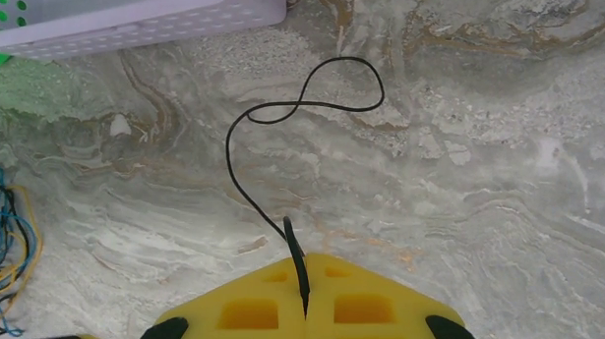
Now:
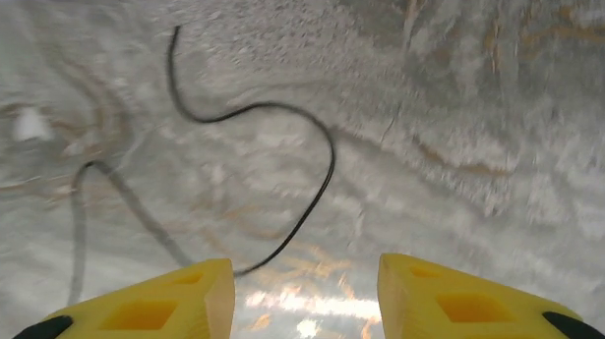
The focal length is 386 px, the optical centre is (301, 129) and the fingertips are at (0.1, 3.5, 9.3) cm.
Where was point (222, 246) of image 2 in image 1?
[234, 193]
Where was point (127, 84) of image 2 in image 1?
[177, 94]
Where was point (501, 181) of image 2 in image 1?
[401, 133]
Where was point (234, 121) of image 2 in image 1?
[241, 111]
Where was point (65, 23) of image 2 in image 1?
[142, 61]
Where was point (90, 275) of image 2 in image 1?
[153, 221]
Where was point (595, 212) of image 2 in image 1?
[459, 148]
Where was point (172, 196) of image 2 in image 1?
[203, 162]
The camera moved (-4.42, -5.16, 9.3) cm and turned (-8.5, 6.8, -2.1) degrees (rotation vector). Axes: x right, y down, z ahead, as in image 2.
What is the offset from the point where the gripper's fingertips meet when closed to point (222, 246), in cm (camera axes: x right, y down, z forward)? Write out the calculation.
In image 1: (234, 193)
Lens distortion: small
Corrected for the turn = (234, 193) rotated by (8.5, -6.8, 2.1) degrees = (185, 133)
Shift in y = 133 − 246 = -113 px
Pixels from centre = 133 − 129 = 4 px
Depth = (focal length × move down − pixels from centre × move ahead) / shift = (386 × (-5.16) − 4 × 9.3) / (-113) = (-1991.76 − 37.2) / (-113) = -2028.96 / (-113) = 18.0 cm
Right of the camera = (x − centre x) × depth / focal length = (222 − 301) × 18.0 / 386 = -3.7 cm
Down from the camera = (y − centre y) × depth / focal length = (246 − 129) × 18.0 / 386 = 5.5 cm
From the fingertips = (right, down, depth) − fingertips = (-3.7, 5.5, 18.0) − (0.1, 3.5, 9.3) = (-3.8, 2.0, 8.7) cm
Between the fingers? no
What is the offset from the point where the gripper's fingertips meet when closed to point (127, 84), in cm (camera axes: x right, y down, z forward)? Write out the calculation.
In image 1: (177, 94)
Lens distortion: small
Corrected for the turn = (177, 94) rotated by (8.5, -6.8, 2.1) degrees = (123, 26)
Shift in y = 26 − 84 = -58 px
Pixels from centre = 26 − 129 = -103 px
Depth = (focal length × move down − pixels from centre × move ahead) / shift = (386 × (-5.16) − (-103) × 9.3) / (-58) = (-1991.76 − (-957.9)) / (-58) = -1033.86 / (-58) = 17.8 cm
Right of the camera = (x − centre x) × depth / focal length = (127 − 301) × 17.8 / 386 = -8.0 cm
Down from the camera = (y − centre y) × depth / focal length = (84 − 129) × 17.8 / 386 = -2.1 cm
From the fingertips = (right, down, depth) − fingertips = (-8.0, -2.1, 17.8) − (0.1, 3.5, 9.3) = (-8.1, -5.6, 8.5) cm
Between the fingers? no
